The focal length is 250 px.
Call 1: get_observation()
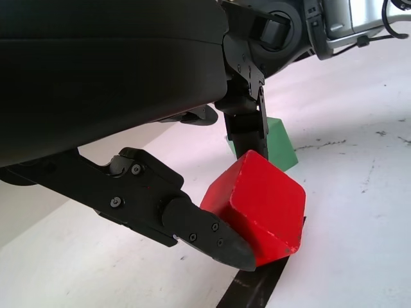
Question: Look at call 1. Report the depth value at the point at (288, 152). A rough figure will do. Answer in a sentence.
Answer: The distance from the camera to the point at (288, 152) comes out to 23 cm.

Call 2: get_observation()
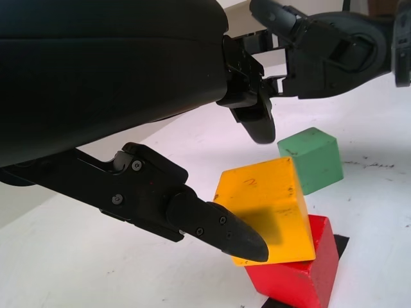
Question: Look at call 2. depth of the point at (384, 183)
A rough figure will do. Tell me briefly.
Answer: The point at (384, 183) sits 23 cm from the camera.

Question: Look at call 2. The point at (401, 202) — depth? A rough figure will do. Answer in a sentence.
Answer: The point at (401, 202) lies at roughly 21 cm from the camera.

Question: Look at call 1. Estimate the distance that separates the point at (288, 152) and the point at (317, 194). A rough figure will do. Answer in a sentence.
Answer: The point at (288, 152) and the point at (317, 194) sit about 6 cm from each other.

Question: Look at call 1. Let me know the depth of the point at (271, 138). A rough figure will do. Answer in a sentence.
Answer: The range from the camera to the point at (271, 138) is 23 cm.

